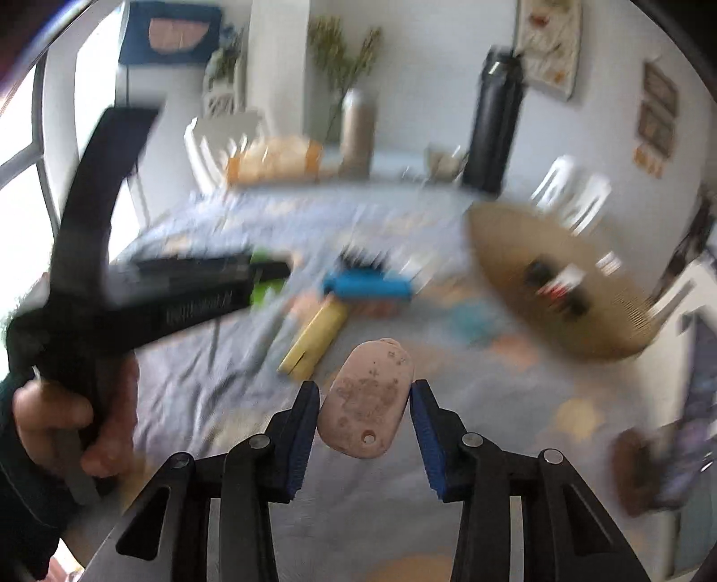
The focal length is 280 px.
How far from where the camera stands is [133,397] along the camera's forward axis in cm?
10.5

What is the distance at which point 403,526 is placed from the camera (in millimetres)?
125

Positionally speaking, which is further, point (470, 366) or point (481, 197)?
point (481, 197)

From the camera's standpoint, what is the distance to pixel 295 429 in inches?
3.30

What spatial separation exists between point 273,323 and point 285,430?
16.0cm

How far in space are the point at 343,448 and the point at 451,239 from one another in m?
0.337

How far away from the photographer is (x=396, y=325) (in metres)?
0.240

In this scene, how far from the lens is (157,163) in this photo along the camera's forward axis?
2.400ft

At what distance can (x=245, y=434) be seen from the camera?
0.522 ft

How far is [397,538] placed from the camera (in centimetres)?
12.0

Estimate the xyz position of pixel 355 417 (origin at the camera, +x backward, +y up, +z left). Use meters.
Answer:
(-0.114, -0.043, 0.003)

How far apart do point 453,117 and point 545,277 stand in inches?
33.88

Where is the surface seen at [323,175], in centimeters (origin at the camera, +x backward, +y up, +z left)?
(-53.6, 30.7, 8.1)

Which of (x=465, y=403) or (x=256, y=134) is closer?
(x=465, y=403)

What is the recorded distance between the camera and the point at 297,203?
415mm

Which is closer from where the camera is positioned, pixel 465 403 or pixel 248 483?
pixel 248 483

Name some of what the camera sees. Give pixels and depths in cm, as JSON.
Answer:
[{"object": "blue box", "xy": [368, 284], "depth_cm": 22.8}]

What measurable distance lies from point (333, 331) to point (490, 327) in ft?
0.494
